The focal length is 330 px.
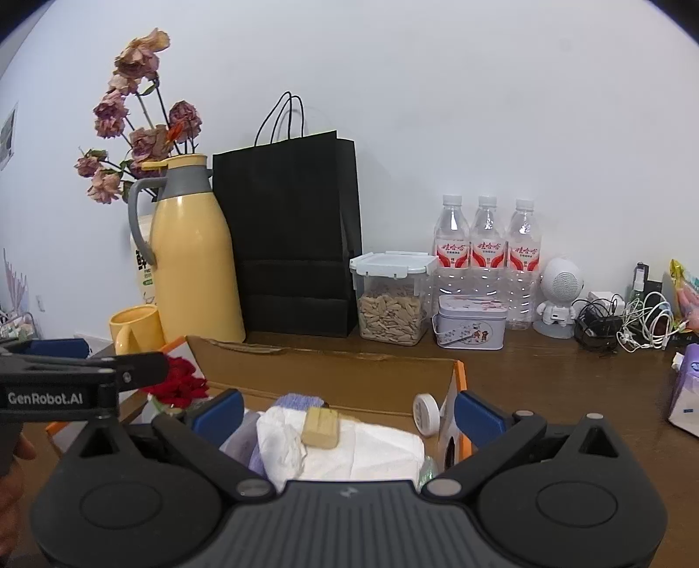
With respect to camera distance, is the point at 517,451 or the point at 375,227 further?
the point at 375,227

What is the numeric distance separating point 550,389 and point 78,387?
44.7 centimetres

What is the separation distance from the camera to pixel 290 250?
0.51 m

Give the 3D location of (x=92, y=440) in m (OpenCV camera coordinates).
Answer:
(-0.069, 0.034, 0.061)

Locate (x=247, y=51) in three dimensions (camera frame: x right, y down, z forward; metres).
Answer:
(-0.220, -0.561, 0.494)

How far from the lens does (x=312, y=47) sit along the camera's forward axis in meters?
0.47

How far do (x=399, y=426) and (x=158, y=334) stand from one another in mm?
402

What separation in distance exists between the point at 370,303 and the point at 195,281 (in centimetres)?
26.2

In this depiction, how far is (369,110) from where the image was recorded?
49.9 cm

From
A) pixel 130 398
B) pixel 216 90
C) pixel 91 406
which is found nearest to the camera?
pixel 91 406

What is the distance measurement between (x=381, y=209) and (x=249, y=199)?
233 millimetres

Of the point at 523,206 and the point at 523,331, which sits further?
the point at 523,331

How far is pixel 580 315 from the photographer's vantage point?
0.48 metres

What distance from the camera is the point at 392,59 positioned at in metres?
0.45

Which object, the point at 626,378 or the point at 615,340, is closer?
the point at 626,378

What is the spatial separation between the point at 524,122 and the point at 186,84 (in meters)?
0.73

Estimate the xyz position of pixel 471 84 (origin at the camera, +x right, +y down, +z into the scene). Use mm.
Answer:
(212, -404, 433)

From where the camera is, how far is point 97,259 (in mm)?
808

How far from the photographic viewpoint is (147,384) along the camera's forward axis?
0.14m

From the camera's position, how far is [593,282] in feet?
1.61

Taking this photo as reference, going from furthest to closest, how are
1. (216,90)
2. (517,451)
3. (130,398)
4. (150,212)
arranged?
(150,212), (216,90), (130,398), (517,451)

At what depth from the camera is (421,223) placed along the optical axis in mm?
552

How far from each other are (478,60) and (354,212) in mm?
374
